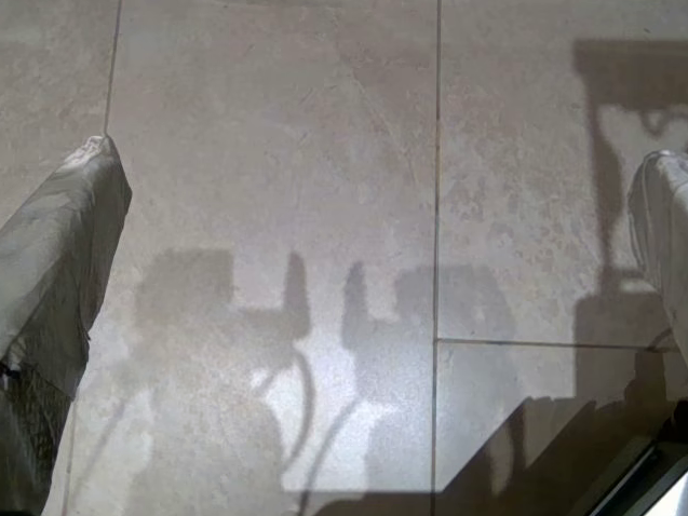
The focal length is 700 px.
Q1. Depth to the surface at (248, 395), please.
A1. 64.8 centimeters.

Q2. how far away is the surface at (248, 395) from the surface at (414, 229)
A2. 22.2 centimeters.

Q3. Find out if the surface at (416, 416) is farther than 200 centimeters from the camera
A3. No.

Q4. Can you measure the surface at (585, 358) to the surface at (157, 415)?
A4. 40.3 centimeters.

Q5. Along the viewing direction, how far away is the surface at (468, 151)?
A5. 69.5 centimeters.

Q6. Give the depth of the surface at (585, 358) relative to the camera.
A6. 67.3 centimeters.

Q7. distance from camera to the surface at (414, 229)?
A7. 68.1 centimeters.

